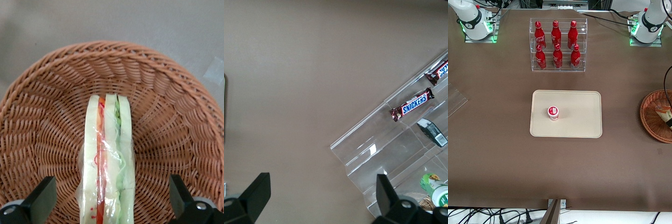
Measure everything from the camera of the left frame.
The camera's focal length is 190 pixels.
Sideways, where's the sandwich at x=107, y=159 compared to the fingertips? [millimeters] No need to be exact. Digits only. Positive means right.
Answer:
-6
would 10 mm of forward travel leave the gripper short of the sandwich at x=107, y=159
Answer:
yes
